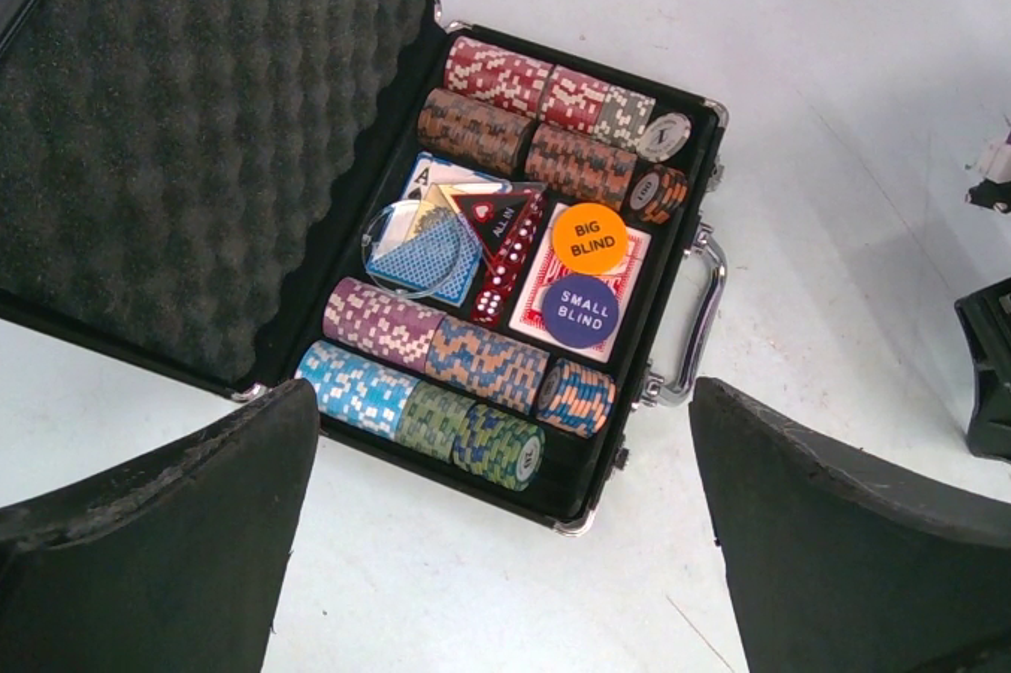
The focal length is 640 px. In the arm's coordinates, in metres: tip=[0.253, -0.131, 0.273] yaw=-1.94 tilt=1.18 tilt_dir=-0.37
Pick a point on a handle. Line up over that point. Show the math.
Handle: pixel (666, 393)
Spot straight below the gripper: (513, 463)
Gap right in the image ≈ 0.096 m
Gap up in the image ≈ 0.045 m
Image right, in the arm's axes = (cos(yaw), sin(yaw)) = (cos(-1.94), sin(-1.94)) = (-0.361, -0.933)
Image up, in the arm's axes = (-sin(yaw), cos(yaw)) = (0.933, -0.361)
Move = gap right × image right + gap up × image up = 0.096 × (-0.361, -0.933) + 0.045 × (0.933, -0.361) = (0.007, -0.106) m
Goal = tip + move = (0.253, -0.131) + (0.007, -0.106) = (0.260, -0.237) m
Distance to move = √(0.007² + (-0.106)²) = 0.106 m
Lined up before moving (within 0.02 m)? 0.106 ≥ 0.02, so no
